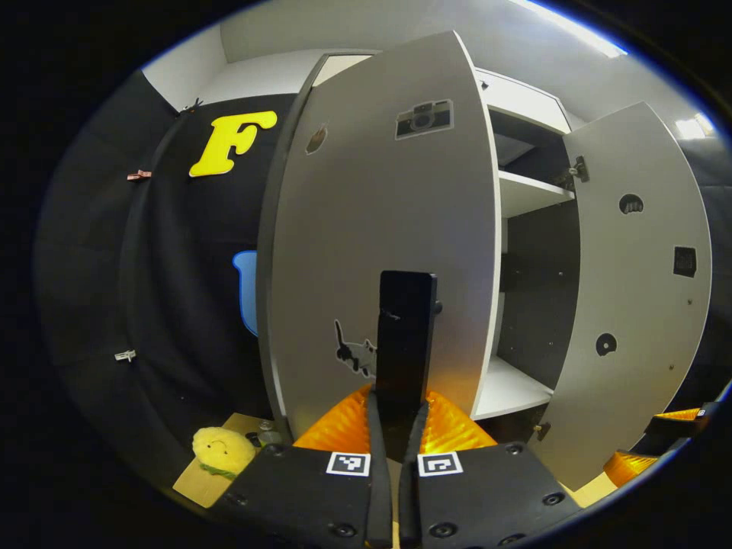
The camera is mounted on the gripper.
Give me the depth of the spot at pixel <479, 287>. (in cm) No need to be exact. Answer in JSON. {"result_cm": 12}
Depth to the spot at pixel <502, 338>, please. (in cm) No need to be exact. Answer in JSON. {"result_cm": 57}
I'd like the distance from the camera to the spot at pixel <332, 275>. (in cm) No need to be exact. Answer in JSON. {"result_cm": 19}
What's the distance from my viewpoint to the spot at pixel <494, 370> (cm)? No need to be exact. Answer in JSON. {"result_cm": 50}
